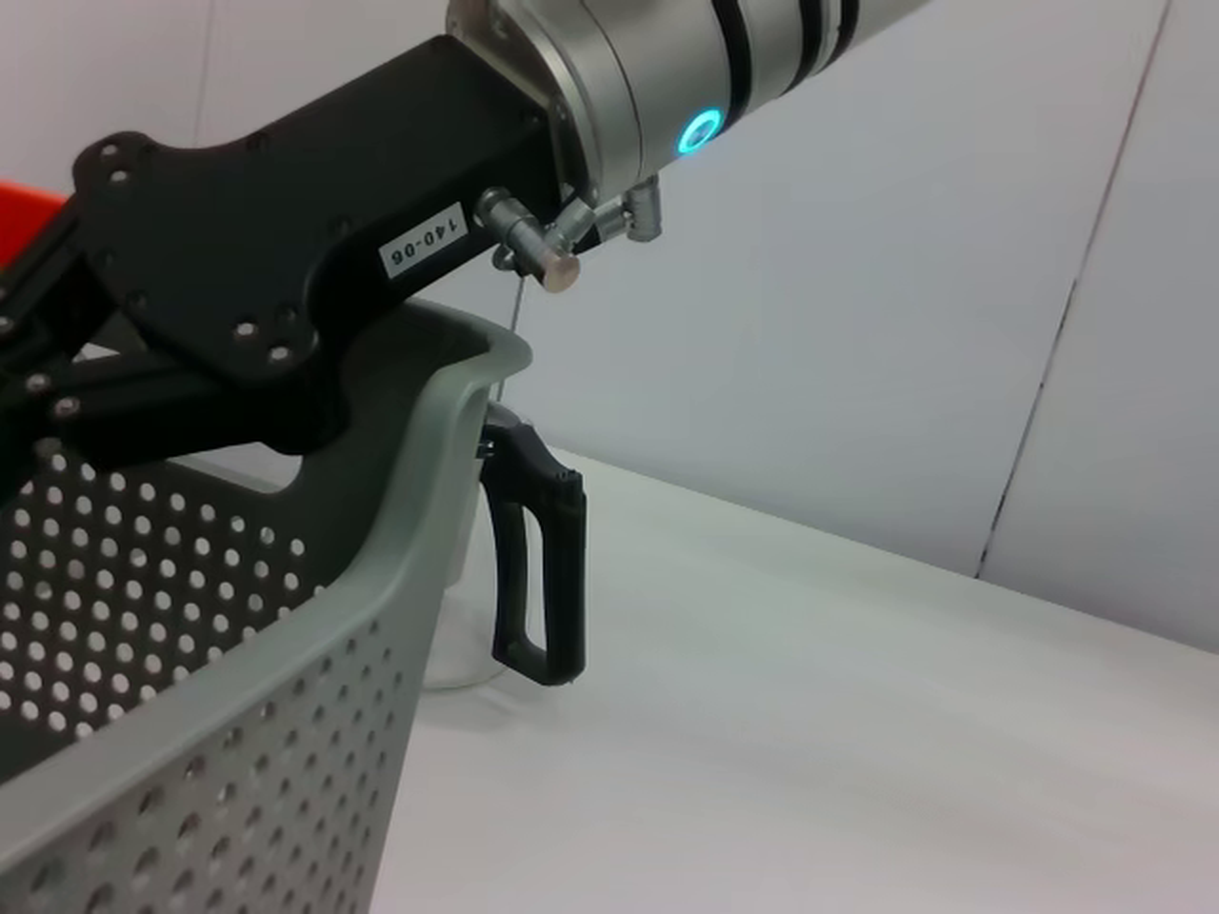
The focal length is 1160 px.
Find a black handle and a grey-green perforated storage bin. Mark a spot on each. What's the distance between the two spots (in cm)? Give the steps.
Black handle: pixel (522, 475), depth ≈ 46.6 cm
Grey-green perforated storage bin: pixel (214, 638), depth ≈ 33.1 cm
Gap in the image plane ≈ 9.1 cm
Depth gap = 46.6 - 33.1 = 13.5 cm
Distance = sqrt(gap in the image plane^2 + depth gap^2) = sqrt(9.1^2 + 13.5^2) = 16.3 cm
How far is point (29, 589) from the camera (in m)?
0.35
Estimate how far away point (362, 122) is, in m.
0.24
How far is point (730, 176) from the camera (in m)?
0.83
